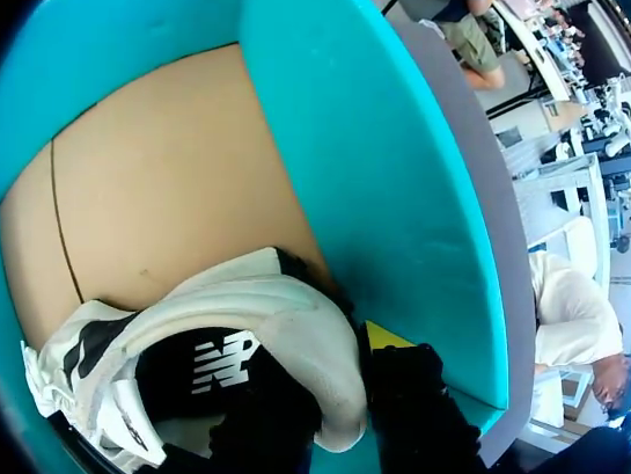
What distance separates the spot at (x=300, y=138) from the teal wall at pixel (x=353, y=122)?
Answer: The Euclidean distance from the spot at (x=300, y=138) to the teal wall at pixel (x=353, y=122) measures 2.2 inches.
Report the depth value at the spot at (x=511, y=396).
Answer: From the viewpoint of this photo, the spot at (x=511, y=396) is 11.0 inches away.
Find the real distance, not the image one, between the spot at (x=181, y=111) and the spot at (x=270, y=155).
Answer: The straight-line distance between the spot at (x=181, y=111) and the spot at (x=270, y=155) is 3.3 inches.
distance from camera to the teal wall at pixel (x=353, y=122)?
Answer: In camera coordinates, the teal wall at pixel (x=353, y=122) has a depth of 3.2 inches.
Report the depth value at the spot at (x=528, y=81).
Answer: From the lens, the spot at (x=528, y=81) is about 35.4 inches away.
